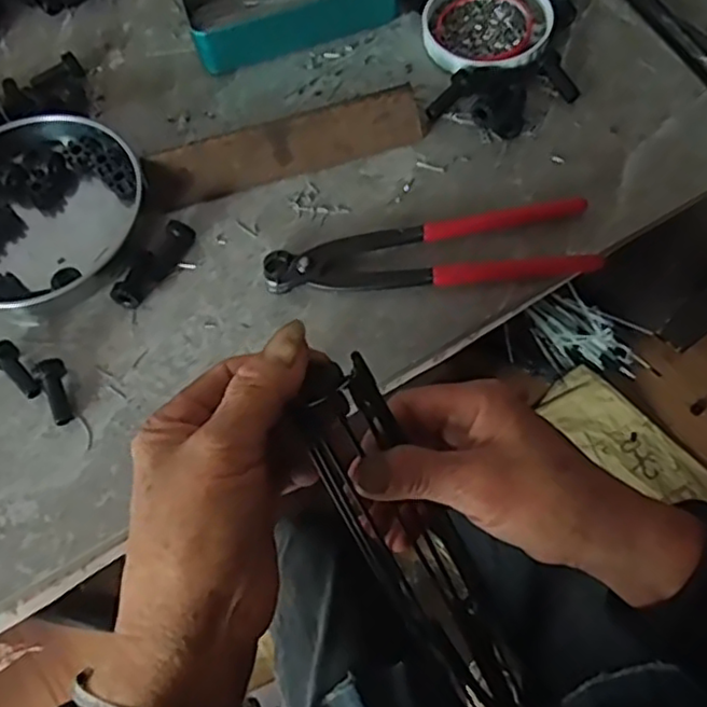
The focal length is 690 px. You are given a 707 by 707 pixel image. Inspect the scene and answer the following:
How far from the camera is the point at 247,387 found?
0.871ft

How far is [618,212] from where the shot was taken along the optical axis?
43.1 cm

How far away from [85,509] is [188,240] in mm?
174

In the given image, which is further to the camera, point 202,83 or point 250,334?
point 202,83

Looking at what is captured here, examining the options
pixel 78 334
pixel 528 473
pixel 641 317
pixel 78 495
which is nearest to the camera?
pixel 528 473

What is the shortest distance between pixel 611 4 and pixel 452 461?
39.8 centimetres

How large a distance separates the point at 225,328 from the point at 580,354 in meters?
0.919

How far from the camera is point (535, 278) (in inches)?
16.38

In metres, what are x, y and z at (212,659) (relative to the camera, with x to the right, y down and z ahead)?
(-0.047, 0.103, 0.234)

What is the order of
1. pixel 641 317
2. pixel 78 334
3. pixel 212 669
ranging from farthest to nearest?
1. pixel 641 317
2. pixel 78 334
3. pixel 212 669

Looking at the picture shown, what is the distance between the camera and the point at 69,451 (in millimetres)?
396

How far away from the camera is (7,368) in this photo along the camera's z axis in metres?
0.411

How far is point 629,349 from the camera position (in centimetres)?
117.5

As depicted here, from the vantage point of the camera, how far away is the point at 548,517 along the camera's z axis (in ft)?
0.947

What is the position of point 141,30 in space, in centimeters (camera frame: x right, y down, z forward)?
(-16.5, -25.1, 53.9)

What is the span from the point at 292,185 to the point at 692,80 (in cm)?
28.2

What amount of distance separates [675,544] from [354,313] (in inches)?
8.27

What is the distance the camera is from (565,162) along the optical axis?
451 mm

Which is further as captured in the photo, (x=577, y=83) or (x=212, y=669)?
(x=577, y=83)

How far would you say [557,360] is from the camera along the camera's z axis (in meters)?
1.230

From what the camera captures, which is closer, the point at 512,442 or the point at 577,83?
the point at 512,442

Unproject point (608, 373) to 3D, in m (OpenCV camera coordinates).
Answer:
(0.442, 0.035, 1.201)

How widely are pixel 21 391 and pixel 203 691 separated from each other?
24.7 centimetres
